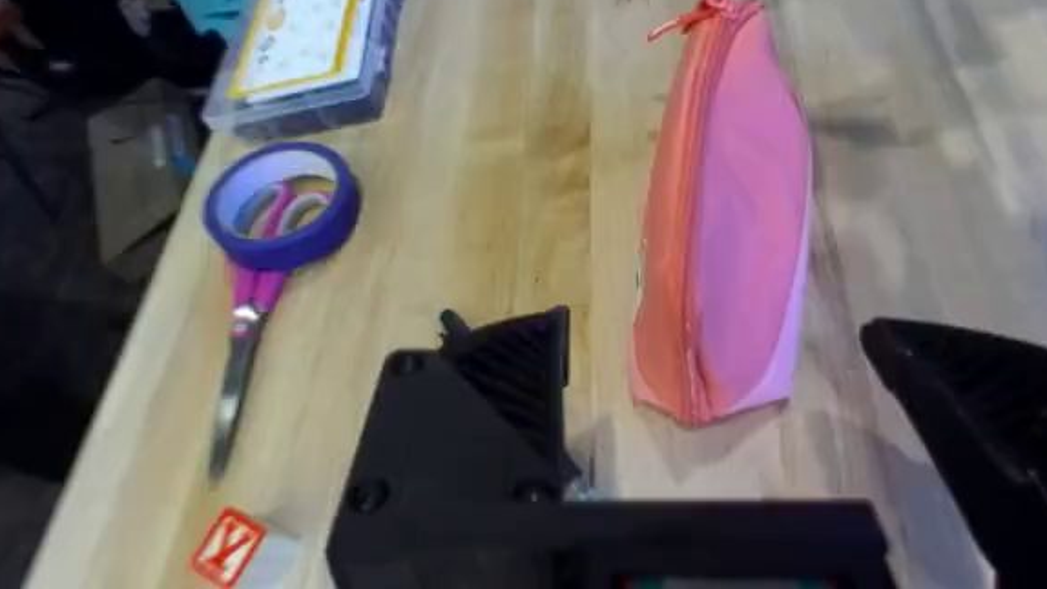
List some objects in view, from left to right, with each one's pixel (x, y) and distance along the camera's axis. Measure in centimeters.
- cardboard box: [139, 144], 181.0 cm
- red and white cube: [241, 551], 31.4 cm
- pink scissors: [276, 210], 46.2 cm
- blue tape roll: [321, 237], 42.6 cm

